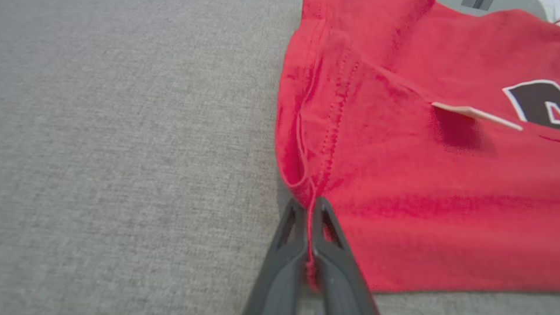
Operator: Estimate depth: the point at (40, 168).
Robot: about 5.1in
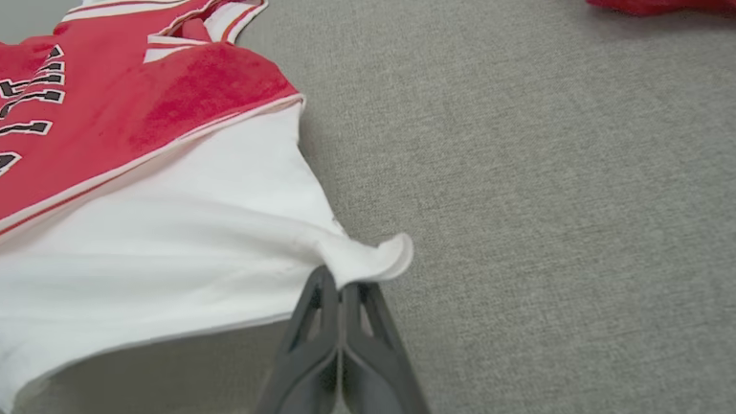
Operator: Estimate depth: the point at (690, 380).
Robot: about 4.7in
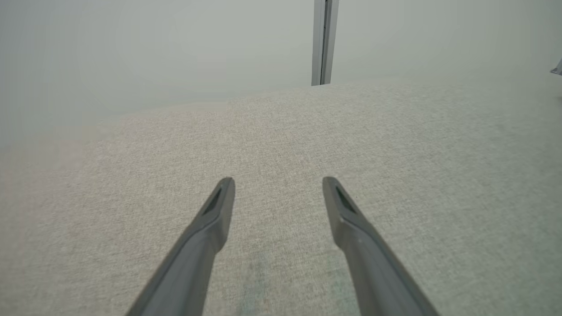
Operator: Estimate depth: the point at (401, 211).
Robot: about 6.2in
